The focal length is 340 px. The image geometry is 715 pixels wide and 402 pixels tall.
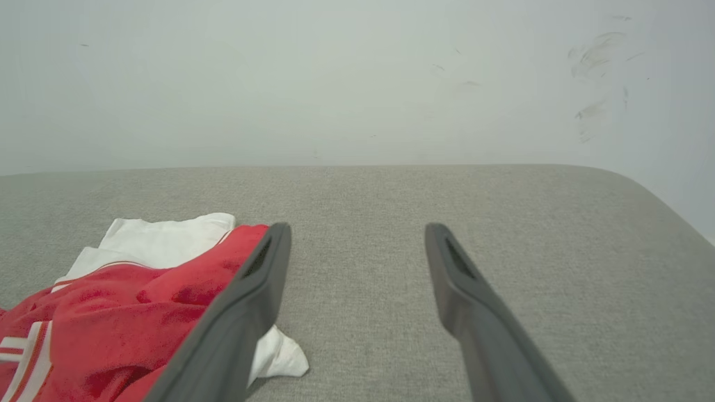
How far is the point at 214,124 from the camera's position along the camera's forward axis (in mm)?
635

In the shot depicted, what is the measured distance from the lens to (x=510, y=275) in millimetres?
287

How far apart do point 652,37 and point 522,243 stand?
0.464 metres

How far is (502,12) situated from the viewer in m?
0.519

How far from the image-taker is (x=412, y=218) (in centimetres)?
35.7

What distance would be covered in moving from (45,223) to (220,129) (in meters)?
0.321

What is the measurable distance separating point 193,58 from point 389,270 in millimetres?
516

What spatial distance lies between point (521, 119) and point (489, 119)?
0.055 metres

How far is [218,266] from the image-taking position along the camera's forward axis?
234mm

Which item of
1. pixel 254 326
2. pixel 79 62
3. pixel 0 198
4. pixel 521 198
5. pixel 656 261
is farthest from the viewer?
pixel 79 62

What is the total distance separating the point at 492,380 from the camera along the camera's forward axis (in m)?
0.065

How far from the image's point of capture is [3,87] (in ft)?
2.036

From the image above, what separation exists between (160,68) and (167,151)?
15.8cm

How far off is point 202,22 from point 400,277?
52.6 centimetres

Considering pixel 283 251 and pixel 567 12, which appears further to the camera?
pixel 567 12

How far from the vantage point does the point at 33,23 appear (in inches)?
22.14

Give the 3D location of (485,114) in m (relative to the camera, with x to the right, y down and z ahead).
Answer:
(0.221, -0.150, 0.596)

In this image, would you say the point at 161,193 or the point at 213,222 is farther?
the point at 161,193

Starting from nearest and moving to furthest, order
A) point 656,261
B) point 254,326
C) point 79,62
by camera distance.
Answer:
point 254,326
point 656,261
point 79,62

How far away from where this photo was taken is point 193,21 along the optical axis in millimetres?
551

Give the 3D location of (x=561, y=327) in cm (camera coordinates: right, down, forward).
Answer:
(15.0, 9.3, 24.5)

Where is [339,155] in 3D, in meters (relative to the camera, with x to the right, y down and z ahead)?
(-0.034, -0.087, 0.652)

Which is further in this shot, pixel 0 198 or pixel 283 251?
pixel 0 198
